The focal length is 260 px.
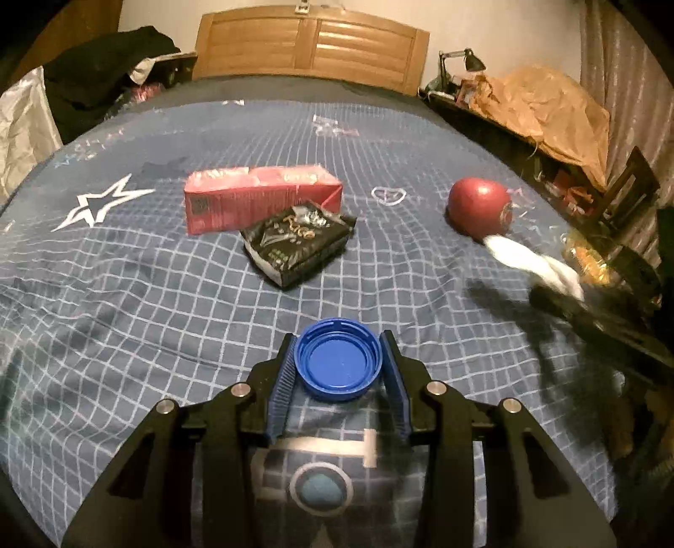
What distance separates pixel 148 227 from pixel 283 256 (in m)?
0.12

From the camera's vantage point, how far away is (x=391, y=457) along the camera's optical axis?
0.326ft

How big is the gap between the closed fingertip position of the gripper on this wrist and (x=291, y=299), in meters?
0.04

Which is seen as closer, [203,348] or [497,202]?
[203,348]

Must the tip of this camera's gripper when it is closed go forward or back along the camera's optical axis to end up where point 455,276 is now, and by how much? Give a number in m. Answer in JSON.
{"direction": "forward", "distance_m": 0.055}

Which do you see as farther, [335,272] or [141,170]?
[141,170]

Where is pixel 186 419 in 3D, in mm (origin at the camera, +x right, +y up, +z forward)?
(-51, -47, 66)

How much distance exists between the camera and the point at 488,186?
21.8 cm

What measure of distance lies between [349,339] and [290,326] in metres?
0.03

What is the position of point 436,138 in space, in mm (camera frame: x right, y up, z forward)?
(228, 336, 519)

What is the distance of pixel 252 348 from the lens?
0.401 ft

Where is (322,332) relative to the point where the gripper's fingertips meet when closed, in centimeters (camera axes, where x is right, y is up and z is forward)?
(-0.9, 0.9, -0.4)

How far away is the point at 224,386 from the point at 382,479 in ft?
0.28

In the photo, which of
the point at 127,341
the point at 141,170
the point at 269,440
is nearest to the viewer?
the point at 269,440

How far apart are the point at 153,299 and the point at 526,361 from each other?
244 millimetres

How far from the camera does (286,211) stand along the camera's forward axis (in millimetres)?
171

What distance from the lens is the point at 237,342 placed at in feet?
0.40

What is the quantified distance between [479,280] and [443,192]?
164 mm

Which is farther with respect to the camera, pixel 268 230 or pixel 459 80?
pixel 459 80

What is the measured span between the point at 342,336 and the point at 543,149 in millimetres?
1386

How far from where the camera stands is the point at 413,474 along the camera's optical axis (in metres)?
0.09

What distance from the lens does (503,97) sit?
3.061 ft

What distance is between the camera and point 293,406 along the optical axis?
0.11 m

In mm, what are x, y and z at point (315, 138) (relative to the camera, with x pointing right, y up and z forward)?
(-40, 228, 373)

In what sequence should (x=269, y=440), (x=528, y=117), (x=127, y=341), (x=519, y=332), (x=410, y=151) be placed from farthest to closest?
(x=528, y=117), (x=410, y=151), (x=519, y=332), (x=127, y=341), (x=269, y=440)

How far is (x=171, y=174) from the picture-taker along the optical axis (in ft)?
0.77

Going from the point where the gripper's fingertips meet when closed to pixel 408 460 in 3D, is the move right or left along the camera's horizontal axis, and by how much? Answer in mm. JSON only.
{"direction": "right", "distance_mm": 33}
